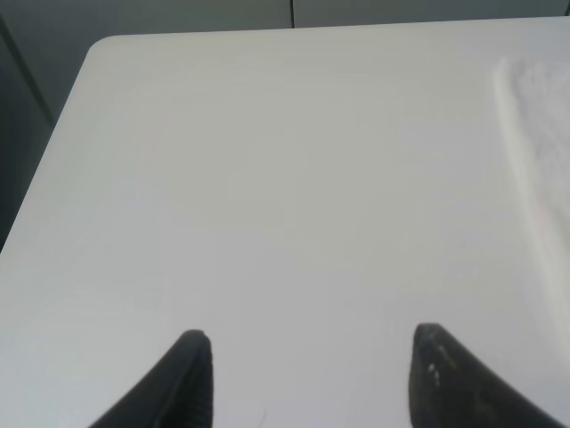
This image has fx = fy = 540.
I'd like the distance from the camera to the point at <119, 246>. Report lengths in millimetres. 450 mm
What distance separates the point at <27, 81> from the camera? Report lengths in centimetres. 82.3 cm
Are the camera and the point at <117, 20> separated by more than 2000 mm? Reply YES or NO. NO
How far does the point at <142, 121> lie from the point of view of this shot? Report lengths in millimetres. 547 mm
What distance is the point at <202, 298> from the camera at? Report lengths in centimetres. 41.7 cm
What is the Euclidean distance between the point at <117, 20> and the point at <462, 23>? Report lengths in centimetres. 44.9 cm
